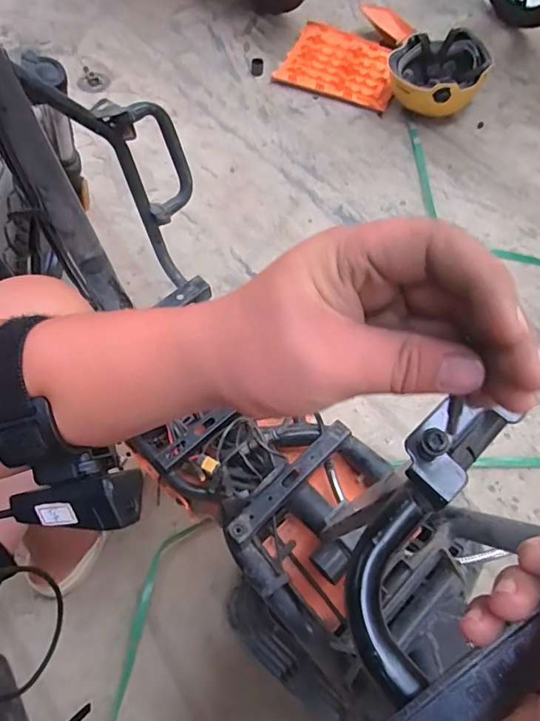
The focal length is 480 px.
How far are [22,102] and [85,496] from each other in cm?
42.3

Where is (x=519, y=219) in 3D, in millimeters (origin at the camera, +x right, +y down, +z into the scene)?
(611, -345, 1177)

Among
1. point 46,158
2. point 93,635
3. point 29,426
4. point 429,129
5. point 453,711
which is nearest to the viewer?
point 453,711

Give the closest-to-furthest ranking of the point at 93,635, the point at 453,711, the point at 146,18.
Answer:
the point at 453,711, the point at 93,635, the point at 146,18

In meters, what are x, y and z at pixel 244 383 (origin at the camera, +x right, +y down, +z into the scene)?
(-0.011, 0.009, 0.201)

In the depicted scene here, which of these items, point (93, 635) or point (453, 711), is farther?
point (93, 635)

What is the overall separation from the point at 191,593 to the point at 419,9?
182.9 cm

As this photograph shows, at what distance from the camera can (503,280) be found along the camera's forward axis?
0.157 metres

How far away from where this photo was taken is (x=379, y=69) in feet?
4.488

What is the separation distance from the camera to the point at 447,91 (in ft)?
3.918

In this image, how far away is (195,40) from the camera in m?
1.464

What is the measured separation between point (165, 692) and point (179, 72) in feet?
5.045

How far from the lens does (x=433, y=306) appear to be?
0.190m

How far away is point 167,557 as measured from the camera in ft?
2.627

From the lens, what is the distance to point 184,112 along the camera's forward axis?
1275 mm

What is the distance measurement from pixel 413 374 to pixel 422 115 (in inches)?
51.91

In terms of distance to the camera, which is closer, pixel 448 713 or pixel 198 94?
pixel 448 713

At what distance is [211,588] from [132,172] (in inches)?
25.14

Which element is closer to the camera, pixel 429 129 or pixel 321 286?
pixel 321 286

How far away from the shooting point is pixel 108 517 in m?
0.259

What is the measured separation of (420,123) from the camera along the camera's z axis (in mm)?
1305

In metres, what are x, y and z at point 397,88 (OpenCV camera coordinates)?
(0.336, -0.715, 1.264)

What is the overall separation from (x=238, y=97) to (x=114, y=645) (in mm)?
1319
